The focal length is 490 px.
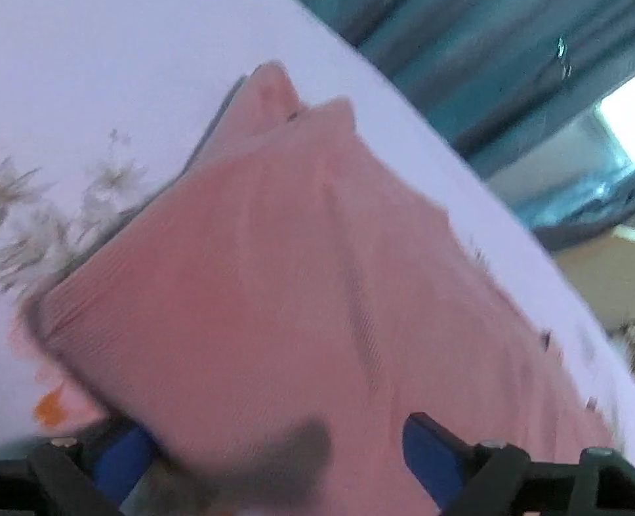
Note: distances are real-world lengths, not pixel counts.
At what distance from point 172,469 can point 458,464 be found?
0.079 metres

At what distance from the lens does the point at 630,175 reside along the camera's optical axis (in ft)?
4.077

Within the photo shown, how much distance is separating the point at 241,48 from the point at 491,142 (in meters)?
1.183

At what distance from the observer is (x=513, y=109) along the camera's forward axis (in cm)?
123.8

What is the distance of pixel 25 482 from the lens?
75 mm

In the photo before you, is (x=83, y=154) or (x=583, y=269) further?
(x=583, y=269)

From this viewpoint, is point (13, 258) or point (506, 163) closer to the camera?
point (13, 258)

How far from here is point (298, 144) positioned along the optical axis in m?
0.226

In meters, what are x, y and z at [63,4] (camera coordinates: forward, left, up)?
(0.174, 0.110, 0.116)

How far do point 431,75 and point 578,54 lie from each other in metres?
0.429

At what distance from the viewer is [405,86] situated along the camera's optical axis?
1.298 meters

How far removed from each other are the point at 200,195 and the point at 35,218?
59 millimetres

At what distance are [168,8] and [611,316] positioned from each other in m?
1.761

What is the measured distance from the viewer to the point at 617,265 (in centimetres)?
143.2

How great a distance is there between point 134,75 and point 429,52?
122.0 centimetres

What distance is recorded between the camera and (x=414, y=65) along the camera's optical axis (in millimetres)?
1264

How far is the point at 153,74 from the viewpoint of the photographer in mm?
191

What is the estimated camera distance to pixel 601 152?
1338mm

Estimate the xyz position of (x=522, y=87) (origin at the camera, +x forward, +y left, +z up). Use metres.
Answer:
(1.190, -0.561, 0.471)

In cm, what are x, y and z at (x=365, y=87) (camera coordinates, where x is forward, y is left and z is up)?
(38.3, -4.1, 14.0)

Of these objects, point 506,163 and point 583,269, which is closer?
point 506,163

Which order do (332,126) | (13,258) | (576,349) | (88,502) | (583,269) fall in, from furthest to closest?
(583,269)
(576,349)
(332,126)
(13,258)
(88,502)

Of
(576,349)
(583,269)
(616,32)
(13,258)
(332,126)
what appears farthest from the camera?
(583,269)
